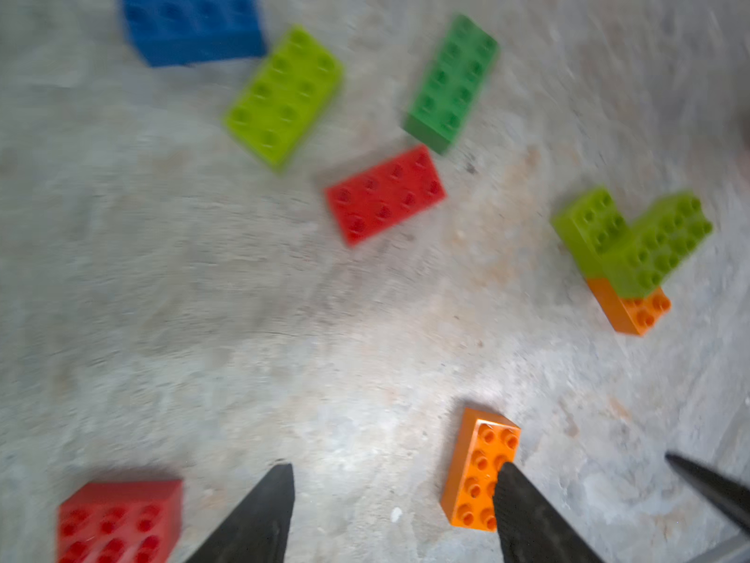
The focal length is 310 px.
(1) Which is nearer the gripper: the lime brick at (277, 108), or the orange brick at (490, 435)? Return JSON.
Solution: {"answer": "orange brick"}
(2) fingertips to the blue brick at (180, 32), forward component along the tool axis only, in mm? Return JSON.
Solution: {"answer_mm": 126}
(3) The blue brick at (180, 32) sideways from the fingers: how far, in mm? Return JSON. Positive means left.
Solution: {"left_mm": 102}
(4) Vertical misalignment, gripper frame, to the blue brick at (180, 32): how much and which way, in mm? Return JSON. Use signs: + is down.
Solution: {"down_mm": -125}
